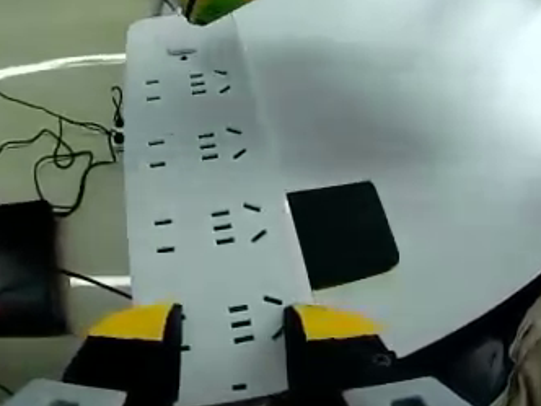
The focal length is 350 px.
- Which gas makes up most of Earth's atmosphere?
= Nitrogen
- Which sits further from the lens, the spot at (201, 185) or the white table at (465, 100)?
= white table
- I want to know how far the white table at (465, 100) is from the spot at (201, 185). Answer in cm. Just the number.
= 23.8
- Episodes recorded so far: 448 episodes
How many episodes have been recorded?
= 448 episodes
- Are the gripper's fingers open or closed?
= Open
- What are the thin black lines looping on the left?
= Cables
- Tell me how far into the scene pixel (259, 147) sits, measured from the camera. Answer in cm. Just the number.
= 16.6
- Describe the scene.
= A gripper with black and yellow fingers is held over a white surface. A light panel with rows of short dark slots or marks lies beneath it, next to a flat black square with rounded corners. Black cables trail across the floor on the left.
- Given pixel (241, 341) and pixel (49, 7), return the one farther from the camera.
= pixel (49, 7)
